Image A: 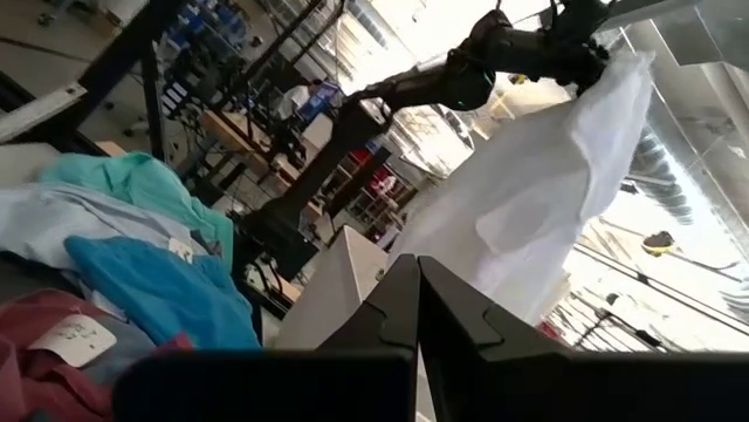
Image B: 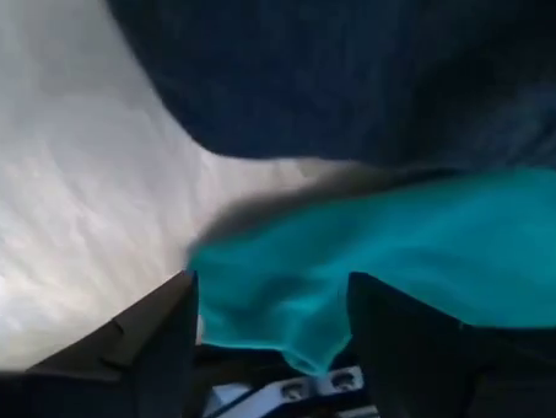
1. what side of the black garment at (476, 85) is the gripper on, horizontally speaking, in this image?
Left
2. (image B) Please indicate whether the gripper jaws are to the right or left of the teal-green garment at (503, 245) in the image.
Left
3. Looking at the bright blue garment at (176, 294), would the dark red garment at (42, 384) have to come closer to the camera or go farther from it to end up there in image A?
Farther
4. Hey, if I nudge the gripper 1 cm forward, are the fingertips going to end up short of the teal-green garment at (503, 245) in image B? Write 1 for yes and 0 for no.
1
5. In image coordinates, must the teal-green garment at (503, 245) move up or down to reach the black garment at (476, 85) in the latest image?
Up
